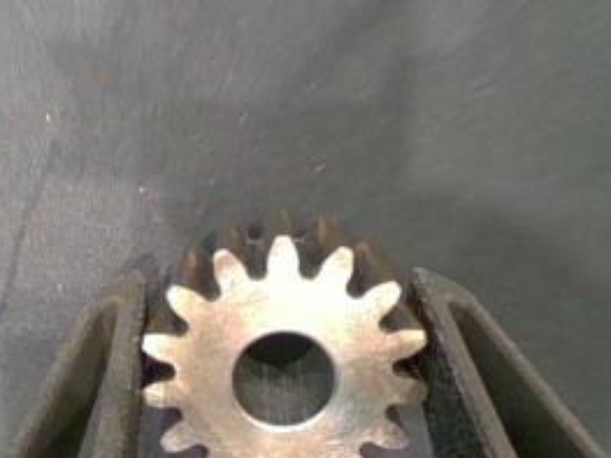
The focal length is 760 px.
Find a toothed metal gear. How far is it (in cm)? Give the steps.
Position in the image: (284, 389)
Endpoints: (156, 360), (405, 360)
Size in the image = 405 − 156 = 249 px
True size ≈ 3.6 cm
Distance from the camera = focal length × true size ÷ size in the image = 760 × 3.6 ÷ 249 = 11.0 cm
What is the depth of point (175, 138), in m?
0.13
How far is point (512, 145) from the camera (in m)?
0.13
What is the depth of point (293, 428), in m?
0.11
